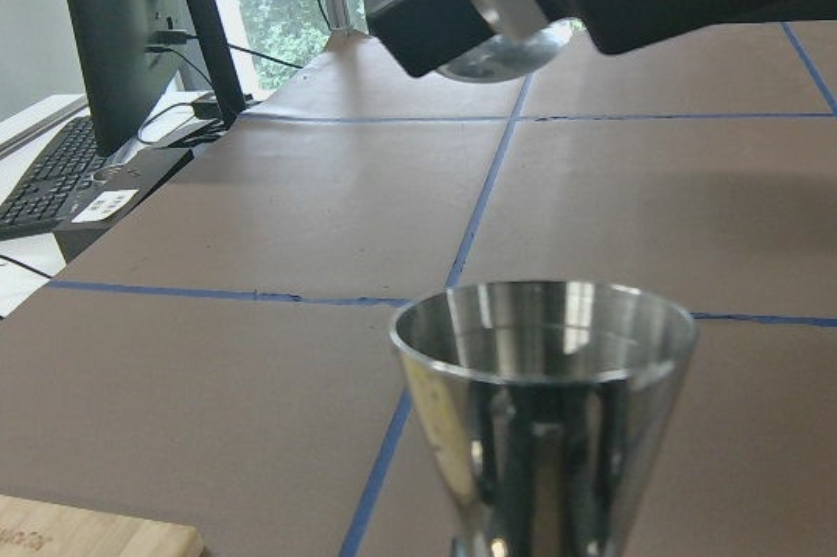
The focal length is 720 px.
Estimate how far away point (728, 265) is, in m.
0.626
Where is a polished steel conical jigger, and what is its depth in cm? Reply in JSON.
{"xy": [543, 383], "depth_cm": 16.7}
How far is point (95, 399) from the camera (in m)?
0.550
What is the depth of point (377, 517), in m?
0.433
